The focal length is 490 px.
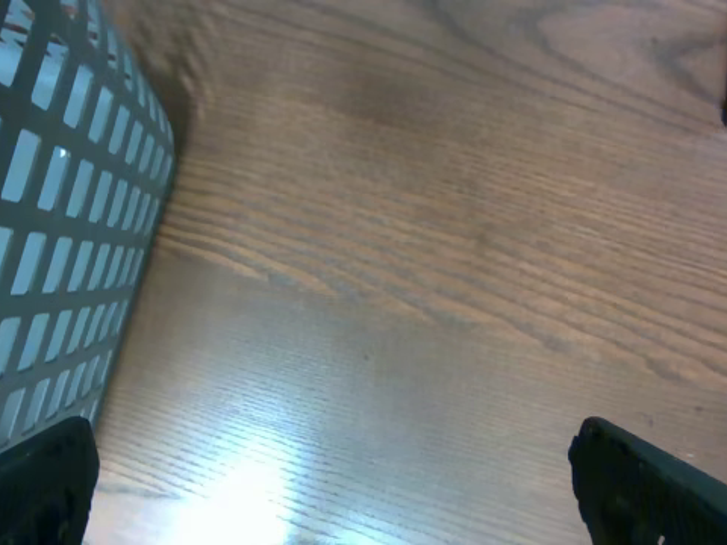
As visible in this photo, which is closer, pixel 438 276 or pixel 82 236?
pixel 82 236

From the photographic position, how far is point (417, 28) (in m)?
0.401

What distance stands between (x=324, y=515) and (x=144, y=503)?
0.143 m

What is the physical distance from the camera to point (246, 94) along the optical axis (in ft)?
1.287

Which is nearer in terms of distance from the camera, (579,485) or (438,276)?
(579,485)

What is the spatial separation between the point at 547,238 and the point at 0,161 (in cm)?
36.0

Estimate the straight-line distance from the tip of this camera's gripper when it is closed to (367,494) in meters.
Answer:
0.321

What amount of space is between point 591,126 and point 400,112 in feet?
0.500

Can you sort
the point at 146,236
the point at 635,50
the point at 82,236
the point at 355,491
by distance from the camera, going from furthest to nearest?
the point at 635,50
the point at 355,491
the point at 146,236
the point at 82,236

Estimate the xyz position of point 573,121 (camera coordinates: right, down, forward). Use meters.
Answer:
(0.166, -0.120, 0.404)

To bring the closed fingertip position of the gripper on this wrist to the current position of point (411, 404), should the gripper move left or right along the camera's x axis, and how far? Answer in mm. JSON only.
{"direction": "right", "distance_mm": 44}

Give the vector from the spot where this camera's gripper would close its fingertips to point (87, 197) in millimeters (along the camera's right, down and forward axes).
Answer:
(-131, -72, 141)

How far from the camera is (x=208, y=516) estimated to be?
377 millimetres

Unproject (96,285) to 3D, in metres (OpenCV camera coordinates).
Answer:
(-0.158, 0.008, 0.279)

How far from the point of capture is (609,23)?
0.409 metres

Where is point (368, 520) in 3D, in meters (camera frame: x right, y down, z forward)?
(0.004, 0.193, 0.383)

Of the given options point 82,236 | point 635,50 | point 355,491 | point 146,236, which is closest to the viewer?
point 82,236

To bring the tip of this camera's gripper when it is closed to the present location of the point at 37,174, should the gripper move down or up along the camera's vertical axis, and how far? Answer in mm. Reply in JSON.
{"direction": "up", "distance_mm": 73}

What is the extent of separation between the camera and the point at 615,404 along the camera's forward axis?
0.395 metres

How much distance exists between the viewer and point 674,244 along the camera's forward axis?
0.403 meters

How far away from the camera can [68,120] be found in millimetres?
208

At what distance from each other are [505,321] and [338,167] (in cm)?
17.9

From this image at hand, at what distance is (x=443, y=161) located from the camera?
0.397 meters

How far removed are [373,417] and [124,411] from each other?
0.197 meters

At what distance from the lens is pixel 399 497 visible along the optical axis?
384mm

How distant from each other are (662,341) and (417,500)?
0.228 meters
